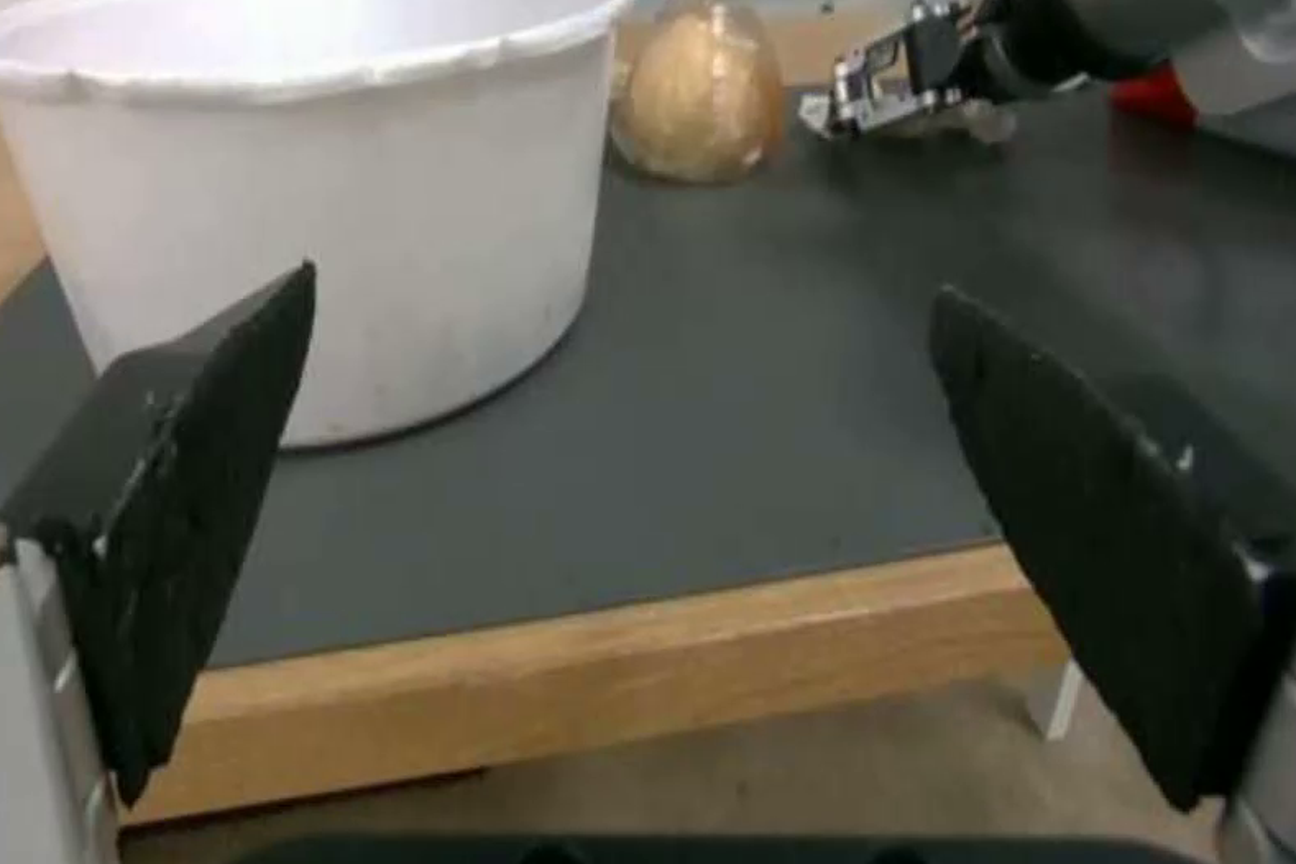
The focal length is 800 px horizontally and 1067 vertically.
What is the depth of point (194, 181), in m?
0.20
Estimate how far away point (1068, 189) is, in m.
0.38
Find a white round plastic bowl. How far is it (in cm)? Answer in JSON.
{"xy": [386, 117], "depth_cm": 19.6}
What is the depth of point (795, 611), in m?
0.19
